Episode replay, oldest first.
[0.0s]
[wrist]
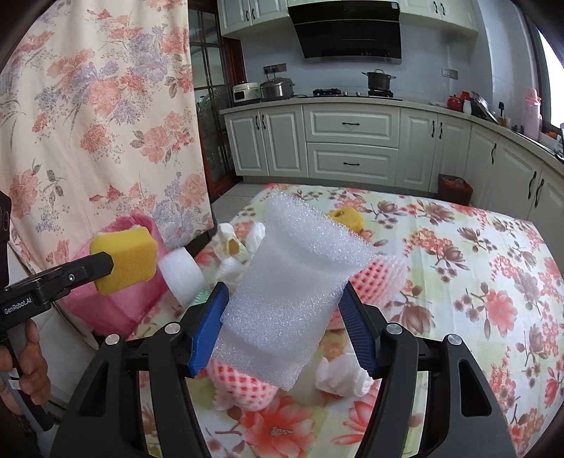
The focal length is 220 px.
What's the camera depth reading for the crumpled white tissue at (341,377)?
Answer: 0.153 m.
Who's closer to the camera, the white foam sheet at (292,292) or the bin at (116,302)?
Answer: The white foam sheet.
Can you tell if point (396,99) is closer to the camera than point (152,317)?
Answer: No.
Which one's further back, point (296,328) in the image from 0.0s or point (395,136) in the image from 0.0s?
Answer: Point (395,136) in the image from 0.0s.
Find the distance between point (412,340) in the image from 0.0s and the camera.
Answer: 0.062 m.
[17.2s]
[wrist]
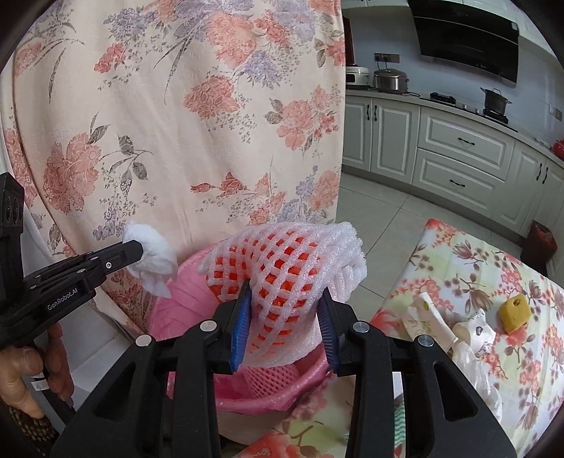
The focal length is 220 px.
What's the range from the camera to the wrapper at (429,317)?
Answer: 0.210 m.
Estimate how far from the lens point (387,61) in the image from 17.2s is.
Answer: 1.376 m.
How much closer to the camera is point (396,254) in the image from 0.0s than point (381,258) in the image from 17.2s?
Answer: 0.811 m.
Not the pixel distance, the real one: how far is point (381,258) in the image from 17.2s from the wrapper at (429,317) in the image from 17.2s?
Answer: 0.991 m.
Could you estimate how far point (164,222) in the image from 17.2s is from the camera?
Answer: 0.314 m.
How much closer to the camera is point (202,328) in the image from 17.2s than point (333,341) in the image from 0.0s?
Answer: 0.152 m.
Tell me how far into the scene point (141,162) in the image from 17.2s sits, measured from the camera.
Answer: 0.250 m.
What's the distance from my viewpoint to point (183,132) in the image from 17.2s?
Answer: 0.277 m.
